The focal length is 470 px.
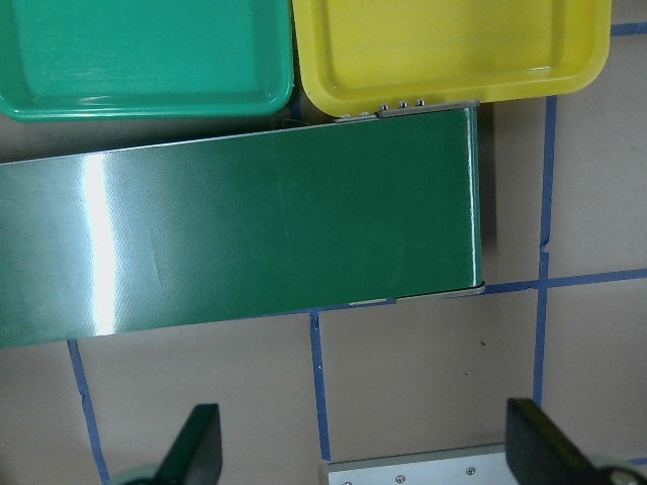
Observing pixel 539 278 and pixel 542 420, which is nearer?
pixel 542 420

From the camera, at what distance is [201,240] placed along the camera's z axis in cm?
38.1

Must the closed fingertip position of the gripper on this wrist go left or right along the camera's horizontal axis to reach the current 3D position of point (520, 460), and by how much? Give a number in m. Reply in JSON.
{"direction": "right", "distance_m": 0.044}

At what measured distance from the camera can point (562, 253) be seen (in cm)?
47.4

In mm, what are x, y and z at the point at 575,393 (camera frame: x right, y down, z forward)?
(275, 172, 520)

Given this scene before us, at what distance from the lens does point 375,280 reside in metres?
0.395

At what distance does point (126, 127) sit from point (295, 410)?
1.090ft

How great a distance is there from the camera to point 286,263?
1.275ft

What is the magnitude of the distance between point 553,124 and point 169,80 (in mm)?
354

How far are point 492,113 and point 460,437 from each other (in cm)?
35.3

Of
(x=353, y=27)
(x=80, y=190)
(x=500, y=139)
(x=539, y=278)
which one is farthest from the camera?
(x=539, y=278)

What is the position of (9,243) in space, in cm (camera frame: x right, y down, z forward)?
(-25.7, 0.3, 37.3)

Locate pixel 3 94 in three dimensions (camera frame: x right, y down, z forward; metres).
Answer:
(-0.271, -0.121, 0.386)

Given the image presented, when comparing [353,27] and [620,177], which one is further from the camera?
[620,177]

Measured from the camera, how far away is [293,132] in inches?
14.33

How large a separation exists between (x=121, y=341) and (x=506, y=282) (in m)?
0.396

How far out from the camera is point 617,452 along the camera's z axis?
0.546 meters

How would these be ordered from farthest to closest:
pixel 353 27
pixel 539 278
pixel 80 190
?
pixel 539 278, pixel 353 27, pixel 80 190

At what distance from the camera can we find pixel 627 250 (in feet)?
1.568

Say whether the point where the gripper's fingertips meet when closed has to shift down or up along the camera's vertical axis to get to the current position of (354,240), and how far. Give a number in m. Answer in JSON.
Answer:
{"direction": "up", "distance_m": 0.059}

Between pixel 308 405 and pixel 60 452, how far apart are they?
0.900 ft

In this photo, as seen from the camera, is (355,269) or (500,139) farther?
(500,139)

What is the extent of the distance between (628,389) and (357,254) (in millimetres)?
375

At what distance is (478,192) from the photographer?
15.16 inches

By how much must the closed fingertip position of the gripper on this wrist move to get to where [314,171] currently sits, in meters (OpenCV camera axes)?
(-0.023, -0.114, 0.213)

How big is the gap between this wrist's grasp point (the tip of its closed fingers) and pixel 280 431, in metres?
0.388

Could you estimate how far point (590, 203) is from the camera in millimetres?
462
